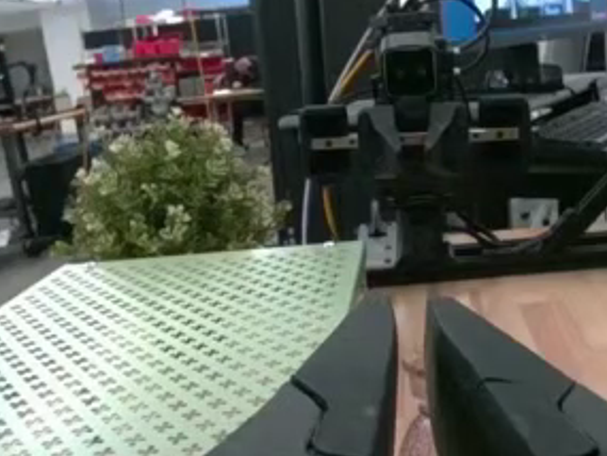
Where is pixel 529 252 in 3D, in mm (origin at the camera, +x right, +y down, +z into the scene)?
(241, 26, 720)

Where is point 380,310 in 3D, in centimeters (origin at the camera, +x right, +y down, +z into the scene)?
(1.1, 1.2, 10.1)

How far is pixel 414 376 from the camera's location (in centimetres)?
51.5

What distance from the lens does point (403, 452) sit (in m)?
0.421

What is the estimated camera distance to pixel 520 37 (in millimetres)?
1140

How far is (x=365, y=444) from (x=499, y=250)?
699 millimetres

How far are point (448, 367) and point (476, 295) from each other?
1.988 ft

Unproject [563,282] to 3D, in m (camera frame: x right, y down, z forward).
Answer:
(0.262, 0.055, 0.680)

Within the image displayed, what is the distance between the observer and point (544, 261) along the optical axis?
2.357 ft

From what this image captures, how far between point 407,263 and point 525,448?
2.236ft

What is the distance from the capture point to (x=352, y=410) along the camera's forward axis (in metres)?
0.069

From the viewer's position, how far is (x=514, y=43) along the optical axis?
1.133 meters

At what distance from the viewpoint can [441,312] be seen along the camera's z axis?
0.098 metres

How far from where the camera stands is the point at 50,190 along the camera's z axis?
149.06 inches

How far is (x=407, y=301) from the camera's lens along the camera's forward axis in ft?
2.245
